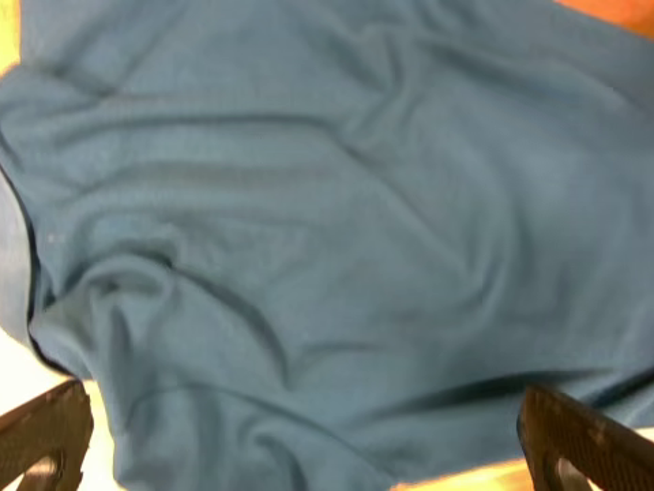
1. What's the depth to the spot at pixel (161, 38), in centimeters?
Roughly 30.9 cm from the viewpoint.
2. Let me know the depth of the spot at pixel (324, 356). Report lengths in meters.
0.333 m from the camera.
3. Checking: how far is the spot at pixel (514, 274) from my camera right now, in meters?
Depth: 0.366 m.
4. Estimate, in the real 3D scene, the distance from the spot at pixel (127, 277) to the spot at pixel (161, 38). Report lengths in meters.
Roughly 0.171 m.
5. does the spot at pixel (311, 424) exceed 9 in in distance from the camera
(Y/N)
Y
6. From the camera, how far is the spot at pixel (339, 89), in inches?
Roughly 13.2 in.
